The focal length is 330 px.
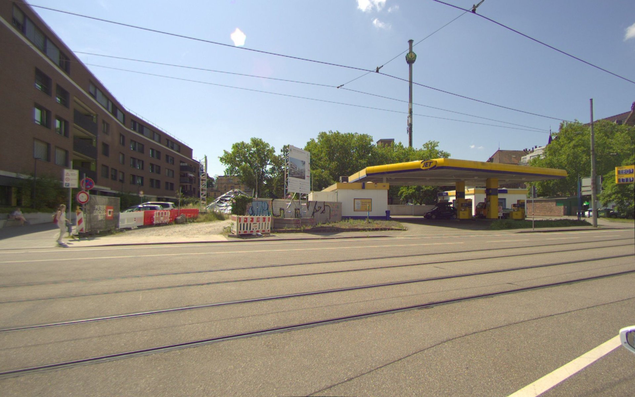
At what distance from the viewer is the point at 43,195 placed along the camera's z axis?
25067mm

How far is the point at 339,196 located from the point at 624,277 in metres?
25.7

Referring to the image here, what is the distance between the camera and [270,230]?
19670 mm

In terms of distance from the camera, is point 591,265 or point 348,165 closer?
point 591,265

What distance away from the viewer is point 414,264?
27.3ft

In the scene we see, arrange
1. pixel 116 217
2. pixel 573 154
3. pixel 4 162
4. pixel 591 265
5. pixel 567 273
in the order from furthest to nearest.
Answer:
pixel 573 154 > pixel 4 162 > pixel 116 217 > pixel 591 265 > pixel 567 273

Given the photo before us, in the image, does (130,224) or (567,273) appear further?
(130,224)

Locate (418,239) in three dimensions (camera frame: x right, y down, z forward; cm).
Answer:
(462, 173, 1522)

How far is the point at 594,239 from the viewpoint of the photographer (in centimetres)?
1549

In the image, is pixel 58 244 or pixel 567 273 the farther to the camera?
pixel 58 244

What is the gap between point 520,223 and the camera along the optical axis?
93.4ft

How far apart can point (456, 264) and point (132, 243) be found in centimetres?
1250

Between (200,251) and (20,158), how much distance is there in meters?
25.8

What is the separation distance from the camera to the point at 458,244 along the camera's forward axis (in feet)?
43.1

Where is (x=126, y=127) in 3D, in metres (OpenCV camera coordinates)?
(-32.94, -11.98, 55.53)

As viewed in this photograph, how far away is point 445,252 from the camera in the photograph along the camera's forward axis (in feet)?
35.5

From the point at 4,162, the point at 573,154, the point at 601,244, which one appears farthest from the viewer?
the point at 573,154

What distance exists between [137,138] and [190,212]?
3829 cm

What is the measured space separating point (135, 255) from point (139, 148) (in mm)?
59634

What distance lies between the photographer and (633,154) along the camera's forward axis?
39506mm

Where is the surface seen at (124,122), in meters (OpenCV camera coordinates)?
(-32.81, -12.61, 54.57)

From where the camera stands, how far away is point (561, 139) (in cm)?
6350

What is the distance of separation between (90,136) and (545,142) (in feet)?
265
